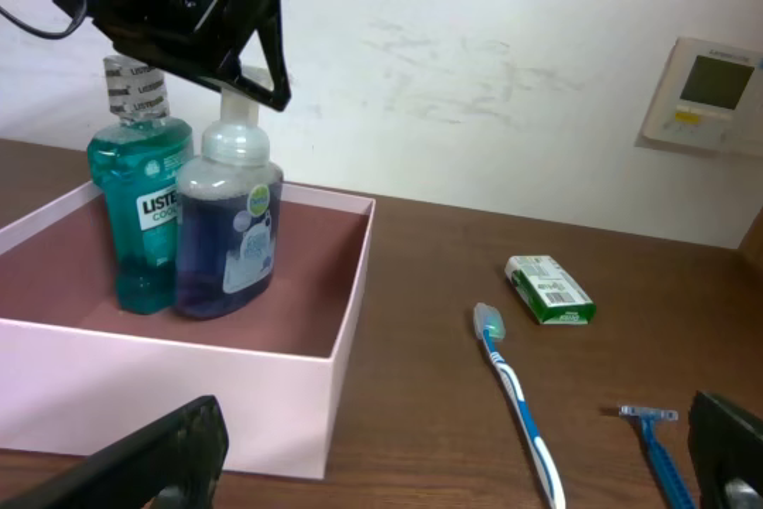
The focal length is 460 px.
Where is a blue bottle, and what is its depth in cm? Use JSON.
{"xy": [231, 181], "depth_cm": 29.7}
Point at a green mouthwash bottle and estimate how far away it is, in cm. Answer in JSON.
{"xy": [140, 149], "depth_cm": 28.5}
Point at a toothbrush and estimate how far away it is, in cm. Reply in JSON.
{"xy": [488, 320], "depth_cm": 39.3}
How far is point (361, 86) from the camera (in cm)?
55.2
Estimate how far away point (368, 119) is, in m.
0.57
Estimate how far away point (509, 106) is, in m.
0.58
